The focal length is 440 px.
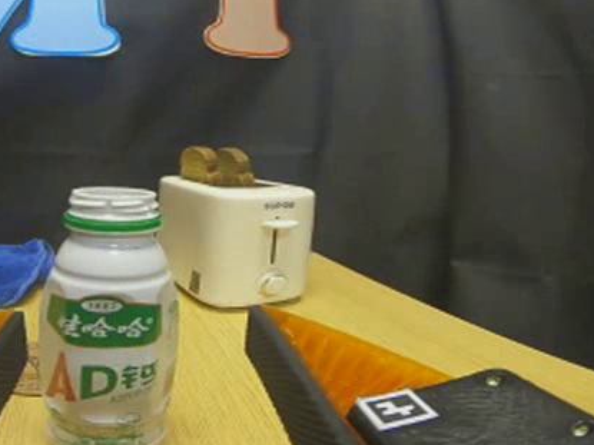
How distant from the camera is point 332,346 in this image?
129mm

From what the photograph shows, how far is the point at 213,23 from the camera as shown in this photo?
0.572m

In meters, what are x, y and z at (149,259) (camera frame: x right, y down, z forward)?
(-0.058, 0.017, 0.165)

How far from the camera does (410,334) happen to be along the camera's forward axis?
408mm

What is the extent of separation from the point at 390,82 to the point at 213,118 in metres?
0.333

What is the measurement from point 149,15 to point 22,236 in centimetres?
40.6

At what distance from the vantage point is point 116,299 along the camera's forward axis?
0.153 m

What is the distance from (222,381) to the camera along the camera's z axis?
0.290 metres

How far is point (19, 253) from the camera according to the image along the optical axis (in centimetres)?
42.8

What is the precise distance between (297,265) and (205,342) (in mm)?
146

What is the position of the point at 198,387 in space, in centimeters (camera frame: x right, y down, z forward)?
(-5.7, 13.0, 27.5)

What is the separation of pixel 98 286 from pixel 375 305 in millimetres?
380

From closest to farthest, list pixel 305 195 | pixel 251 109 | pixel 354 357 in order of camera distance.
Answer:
pixel 354 357
pixel 305 195
pixel 251 109

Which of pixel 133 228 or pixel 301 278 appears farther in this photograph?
pixel 301 278

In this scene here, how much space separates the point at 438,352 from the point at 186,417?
0.240 m

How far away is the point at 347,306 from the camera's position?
1.546ft

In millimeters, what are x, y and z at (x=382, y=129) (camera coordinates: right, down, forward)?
(159, -168, 718)

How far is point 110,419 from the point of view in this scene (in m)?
0.164

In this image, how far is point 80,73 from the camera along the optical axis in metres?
0.495

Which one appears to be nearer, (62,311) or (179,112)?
(62,311)

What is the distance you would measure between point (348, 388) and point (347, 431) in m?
0.021

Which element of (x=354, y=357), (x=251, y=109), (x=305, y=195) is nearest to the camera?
(x=354, y=357)
